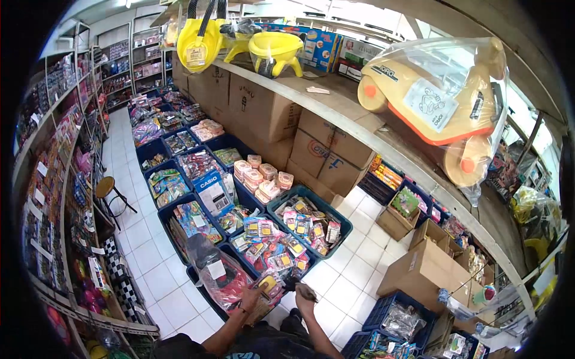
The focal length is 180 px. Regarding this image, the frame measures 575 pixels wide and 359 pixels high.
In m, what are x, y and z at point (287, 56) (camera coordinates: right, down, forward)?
(-0.024, -0.437, 0.553)

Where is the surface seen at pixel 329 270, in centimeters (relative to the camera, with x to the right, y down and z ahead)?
(35.4, 92.2, 165.0)

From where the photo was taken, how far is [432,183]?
320 mm

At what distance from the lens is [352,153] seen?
1432 mm

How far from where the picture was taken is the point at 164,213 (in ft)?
4.82

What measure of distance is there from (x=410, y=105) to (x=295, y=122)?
137.9 cm

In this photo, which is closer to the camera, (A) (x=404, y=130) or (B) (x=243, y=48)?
(A) (x=404, y=130)

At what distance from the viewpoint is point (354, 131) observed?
42.2 cm

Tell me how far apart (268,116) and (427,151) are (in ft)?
4.62

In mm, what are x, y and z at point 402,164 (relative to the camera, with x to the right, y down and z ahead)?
(247, -31, 365)

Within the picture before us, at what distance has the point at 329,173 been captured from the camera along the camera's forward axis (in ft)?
5.38

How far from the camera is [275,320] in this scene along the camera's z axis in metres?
1.24

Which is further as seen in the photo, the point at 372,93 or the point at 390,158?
the point at 372,93

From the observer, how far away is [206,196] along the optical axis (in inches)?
61.19

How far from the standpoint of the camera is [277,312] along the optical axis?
47.59 inches

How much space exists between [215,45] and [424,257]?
1.92 m

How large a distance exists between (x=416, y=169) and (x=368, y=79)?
0.38m

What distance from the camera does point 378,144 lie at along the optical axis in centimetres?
38.2

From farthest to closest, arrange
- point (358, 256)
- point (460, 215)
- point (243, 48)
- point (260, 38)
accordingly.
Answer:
point (358, 256), point (243, 48), point (260, 38), point (460, 215)

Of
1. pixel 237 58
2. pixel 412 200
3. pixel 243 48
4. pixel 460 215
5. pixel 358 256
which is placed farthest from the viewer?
pixel 412 200

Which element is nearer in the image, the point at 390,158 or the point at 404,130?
the point at 390,158

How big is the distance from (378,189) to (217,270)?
242.2cm

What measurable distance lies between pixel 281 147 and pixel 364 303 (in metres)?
1.83
